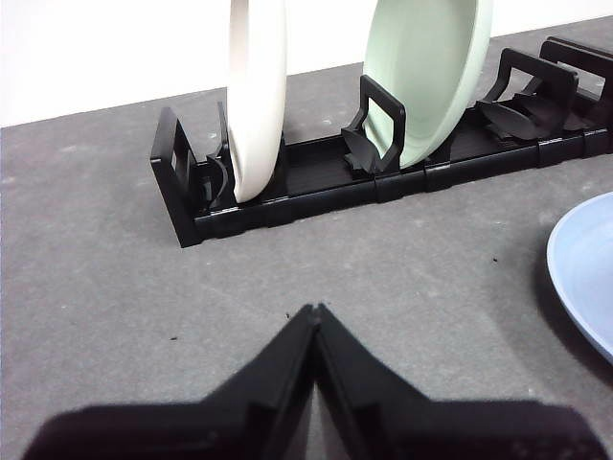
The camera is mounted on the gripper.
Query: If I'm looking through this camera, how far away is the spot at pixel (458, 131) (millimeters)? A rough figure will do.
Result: Around 458mm.
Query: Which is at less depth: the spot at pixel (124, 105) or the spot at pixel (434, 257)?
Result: The spot at pixel (434, 257).
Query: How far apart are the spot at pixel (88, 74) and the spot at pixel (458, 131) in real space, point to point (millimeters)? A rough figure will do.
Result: Around 530mm.
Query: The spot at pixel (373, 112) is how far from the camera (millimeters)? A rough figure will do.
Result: Around 439mm.
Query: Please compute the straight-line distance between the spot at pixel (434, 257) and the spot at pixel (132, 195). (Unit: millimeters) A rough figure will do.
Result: Around 299mm.
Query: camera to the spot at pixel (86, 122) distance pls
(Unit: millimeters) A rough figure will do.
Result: Around 626mm.
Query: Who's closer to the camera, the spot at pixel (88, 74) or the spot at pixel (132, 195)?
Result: The spot at pixel (132, 195).
